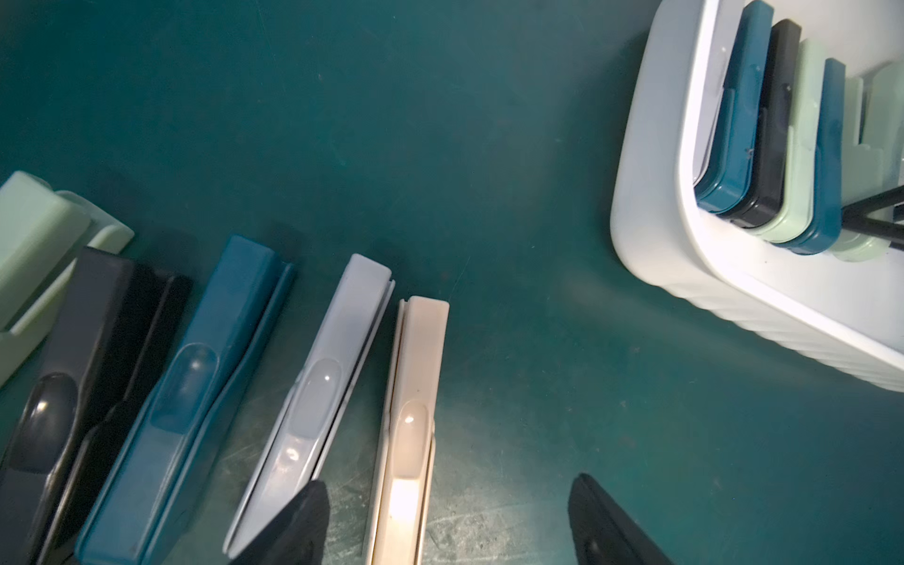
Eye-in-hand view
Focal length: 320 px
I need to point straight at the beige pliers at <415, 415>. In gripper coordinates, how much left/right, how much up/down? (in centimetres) You'd move 1.5 centimetres left and 2.7 centimetres down.
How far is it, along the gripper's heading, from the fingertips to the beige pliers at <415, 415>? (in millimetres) Estimated 45 millimetres.
